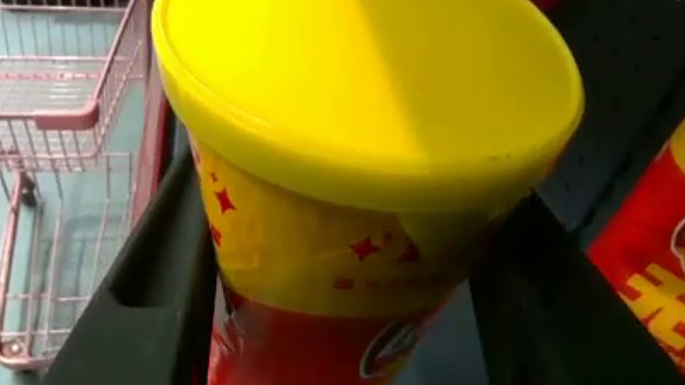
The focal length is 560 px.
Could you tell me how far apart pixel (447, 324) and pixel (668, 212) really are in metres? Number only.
0.172
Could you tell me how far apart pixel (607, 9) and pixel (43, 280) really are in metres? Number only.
1.361
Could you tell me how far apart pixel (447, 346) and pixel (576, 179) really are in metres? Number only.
0.170
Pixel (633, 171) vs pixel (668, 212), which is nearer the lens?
pixel (668, 212)
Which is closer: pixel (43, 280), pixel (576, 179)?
pixel (576, 179)
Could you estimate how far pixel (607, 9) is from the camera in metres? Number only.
0.386
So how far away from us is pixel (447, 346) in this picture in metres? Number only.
0.329
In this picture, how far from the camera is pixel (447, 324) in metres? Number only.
0.341
